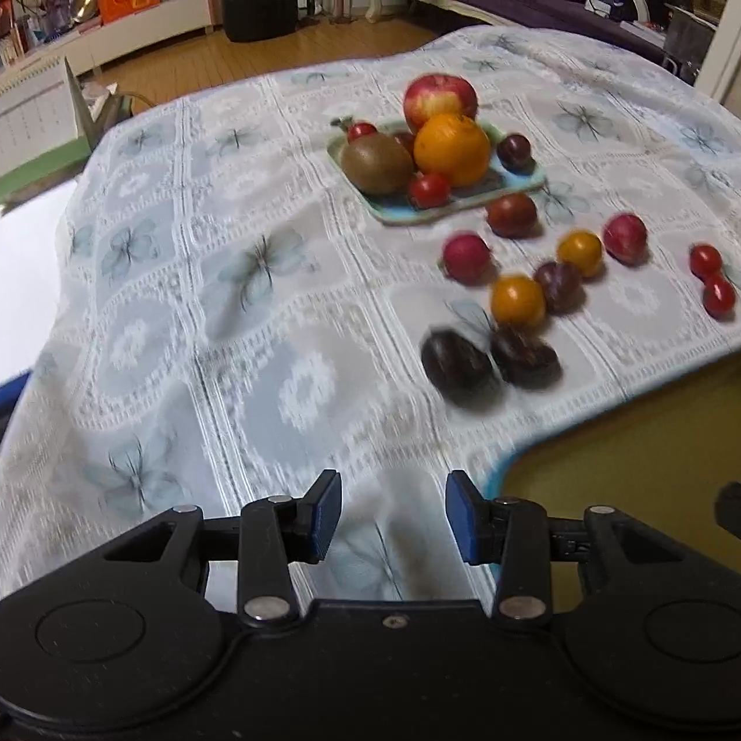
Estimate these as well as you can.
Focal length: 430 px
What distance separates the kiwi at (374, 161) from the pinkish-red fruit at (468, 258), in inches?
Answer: 4.7 inches
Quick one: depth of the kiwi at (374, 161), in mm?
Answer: 324 millimeters
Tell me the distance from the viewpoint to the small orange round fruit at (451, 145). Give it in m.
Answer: 0.323 meters
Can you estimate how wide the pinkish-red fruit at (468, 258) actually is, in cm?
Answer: 3.6 centimeters
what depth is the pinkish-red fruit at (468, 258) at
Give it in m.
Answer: 0.294 meters
